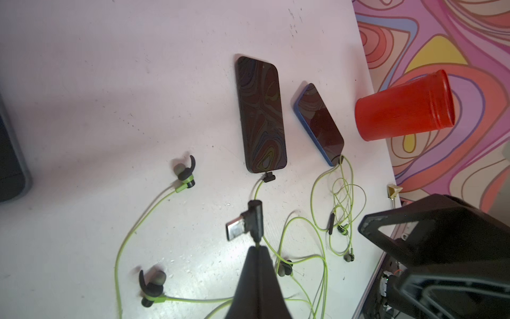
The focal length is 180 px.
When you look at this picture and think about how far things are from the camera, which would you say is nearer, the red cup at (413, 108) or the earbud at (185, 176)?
That would be the earbud.

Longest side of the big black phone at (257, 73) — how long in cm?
Roughly 14.9 centimeters.

